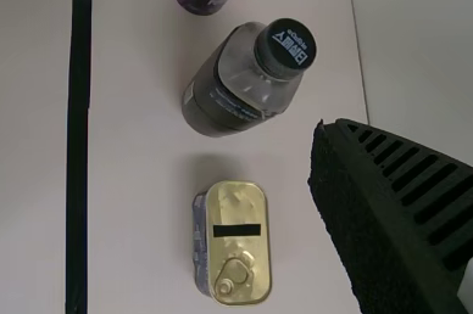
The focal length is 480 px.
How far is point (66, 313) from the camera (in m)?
0.390
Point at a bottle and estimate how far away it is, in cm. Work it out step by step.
Pixel: (248, 80)
Opposite edges: (216, 50), (286, 108)
Span in the image = √((286 − 216)² + (108 − 50)²) = 91 px
Real span ≈ 6.8 cm
Distance from the camera = focal length × real span / span in the image = 480 × 6.8 / 91 = 35.9 cm
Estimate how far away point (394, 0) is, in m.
0.500
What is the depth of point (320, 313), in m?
0.451
